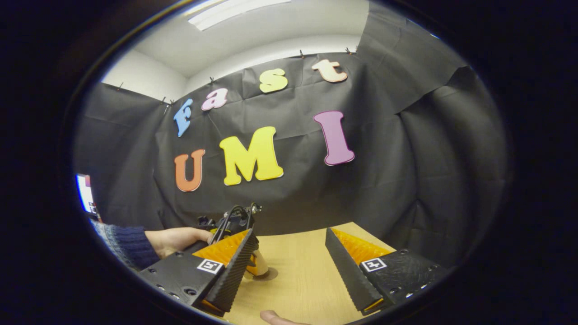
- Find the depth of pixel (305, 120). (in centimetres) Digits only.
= 74.2
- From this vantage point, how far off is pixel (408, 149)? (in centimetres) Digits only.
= 58.3
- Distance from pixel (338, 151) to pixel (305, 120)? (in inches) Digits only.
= 10.4
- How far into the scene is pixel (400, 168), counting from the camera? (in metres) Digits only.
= 0.597
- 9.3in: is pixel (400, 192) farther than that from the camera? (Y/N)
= Y
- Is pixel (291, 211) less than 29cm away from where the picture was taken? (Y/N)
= N
